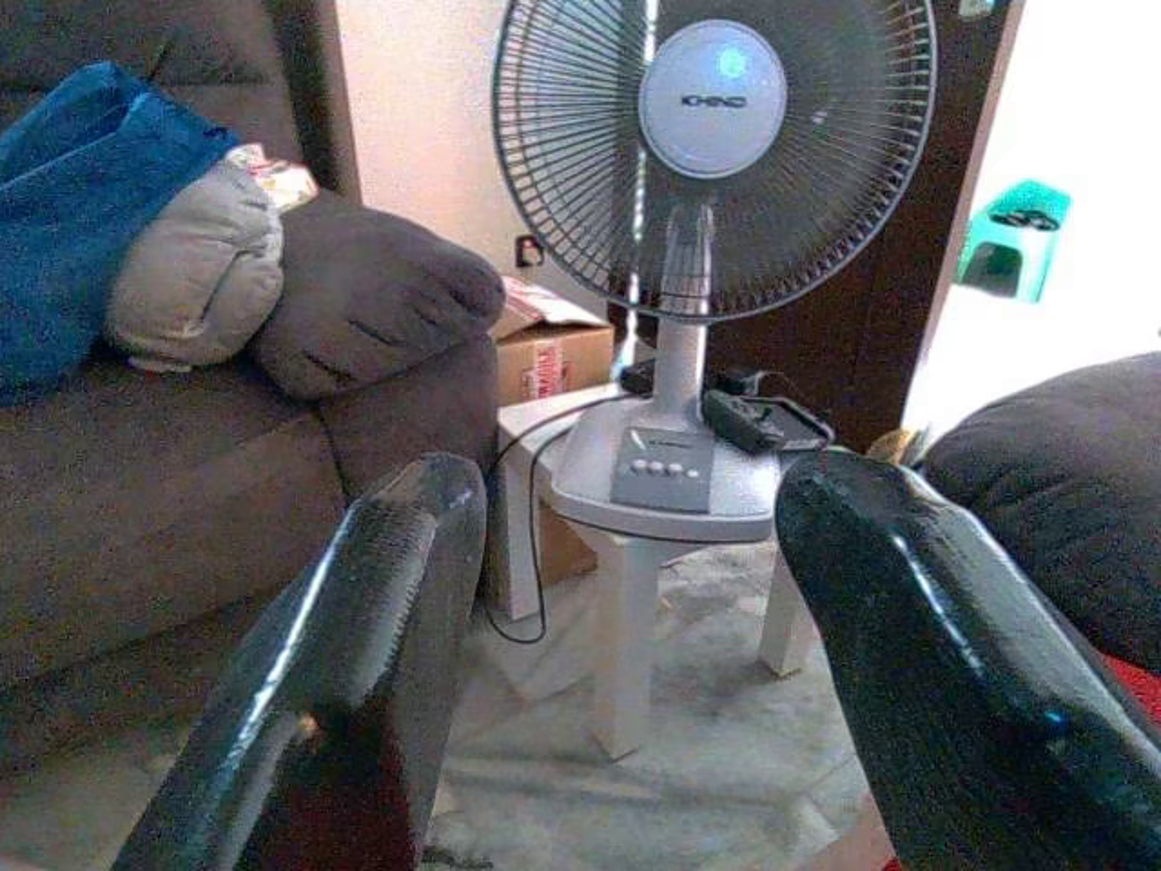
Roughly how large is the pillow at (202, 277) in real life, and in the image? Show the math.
Real size: about 23.7 cm
Edges: (130, 356), (272, 203)
Size in pixels = sqrt((272 - 130)^2 + (356 - 203)^2) = 209 px
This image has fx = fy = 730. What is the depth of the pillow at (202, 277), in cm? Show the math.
Depth = focal length * real size / size in pixels = 730 * 23.7 / 209 = 82.8 cm
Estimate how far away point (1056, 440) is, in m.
0.482
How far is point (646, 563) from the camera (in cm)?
78.3
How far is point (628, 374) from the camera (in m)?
1.066
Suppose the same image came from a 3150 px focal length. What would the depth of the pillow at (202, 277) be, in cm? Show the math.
Depth = focal length * real size / size in pixels = 3150 * 23.7 / 209 = 357.2 cm
